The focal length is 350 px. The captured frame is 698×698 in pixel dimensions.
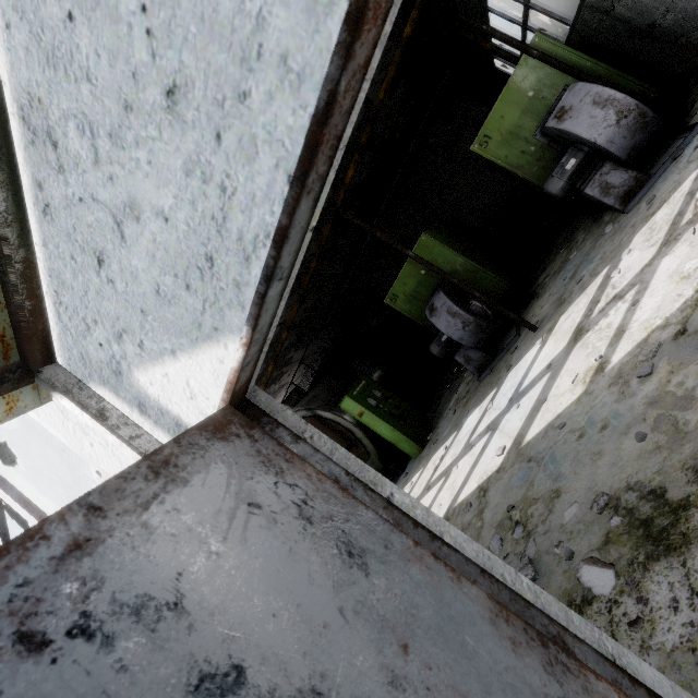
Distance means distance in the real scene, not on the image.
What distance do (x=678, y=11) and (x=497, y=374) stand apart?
656 centimetres

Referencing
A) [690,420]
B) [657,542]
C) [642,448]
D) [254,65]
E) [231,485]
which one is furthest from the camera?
[642,448]

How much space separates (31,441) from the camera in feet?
22.6

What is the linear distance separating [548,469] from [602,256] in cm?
404

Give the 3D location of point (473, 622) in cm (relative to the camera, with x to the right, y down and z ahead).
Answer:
(31, 68, 87)

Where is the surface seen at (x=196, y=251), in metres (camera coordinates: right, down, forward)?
(-0.39, -0.25, 0.90)

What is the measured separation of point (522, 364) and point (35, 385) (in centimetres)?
623

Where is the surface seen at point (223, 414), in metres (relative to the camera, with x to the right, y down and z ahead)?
(-0.37, 0.20, 1.04)

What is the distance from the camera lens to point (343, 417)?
31.5ft

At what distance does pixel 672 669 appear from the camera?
5.24 feet

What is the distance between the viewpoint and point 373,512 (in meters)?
1.01

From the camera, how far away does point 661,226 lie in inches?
172

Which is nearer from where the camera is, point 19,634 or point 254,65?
point 19,634

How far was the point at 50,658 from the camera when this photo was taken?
0.49 meters

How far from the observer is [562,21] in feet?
25.8

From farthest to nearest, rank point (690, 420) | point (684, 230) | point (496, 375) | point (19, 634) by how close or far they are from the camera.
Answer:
point (496, 375)
point (684, 230)
point (690, 420)
point (19, 634)

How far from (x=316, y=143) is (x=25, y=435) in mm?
8827

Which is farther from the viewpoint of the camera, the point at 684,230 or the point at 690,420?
the point at 684,230

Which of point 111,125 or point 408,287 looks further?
point 408,287

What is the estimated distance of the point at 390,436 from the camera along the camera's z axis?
9211 millimetres

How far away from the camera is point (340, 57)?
0.61 meters

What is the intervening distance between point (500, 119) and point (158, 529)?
8720 mm

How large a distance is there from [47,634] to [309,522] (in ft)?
1.64
